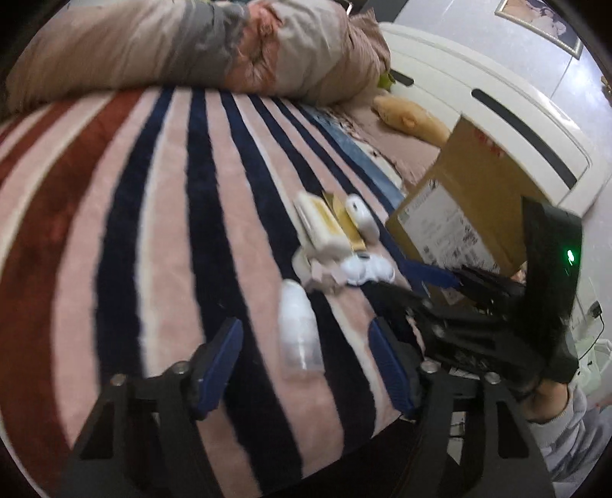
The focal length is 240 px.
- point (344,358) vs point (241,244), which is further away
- point (241,244)
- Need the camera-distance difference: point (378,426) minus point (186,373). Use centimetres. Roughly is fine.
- 6 cm
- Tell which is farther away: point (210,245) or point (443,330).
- point (210,245)
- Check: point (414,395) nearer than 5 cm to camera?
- nope
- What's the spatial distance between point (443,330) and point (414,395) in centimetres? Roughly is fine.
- 8 cm
